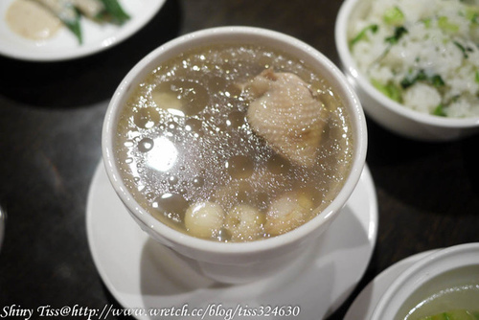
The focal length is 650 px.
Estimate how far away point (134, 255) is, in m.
0.345
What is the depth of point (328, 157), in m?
0.306
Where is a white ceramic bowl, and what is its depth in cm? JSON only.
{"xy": [254, 251], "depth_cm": 27.4}
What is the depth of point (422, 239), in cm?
38.0
